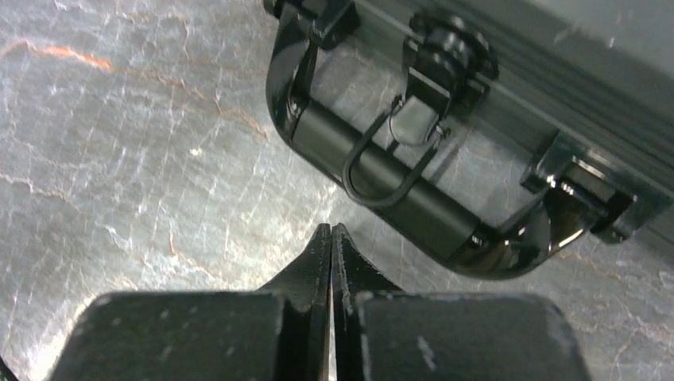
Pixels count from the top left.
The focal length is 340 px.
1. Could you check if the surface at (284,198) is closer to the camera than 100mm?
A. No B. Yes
A. No
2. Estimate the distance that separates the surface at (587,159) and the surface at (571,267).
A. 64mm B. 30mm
A. 64mm
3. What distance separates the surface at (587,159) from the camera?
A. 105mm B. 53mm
A. 105mm
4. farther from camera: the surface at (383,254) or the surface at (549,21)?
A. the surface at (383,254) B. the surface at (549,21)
A. the surface at (383,254)
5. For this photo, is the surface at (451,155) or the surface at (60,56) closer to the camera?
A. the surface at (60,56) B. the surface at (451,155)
B. the surface at (451,155)
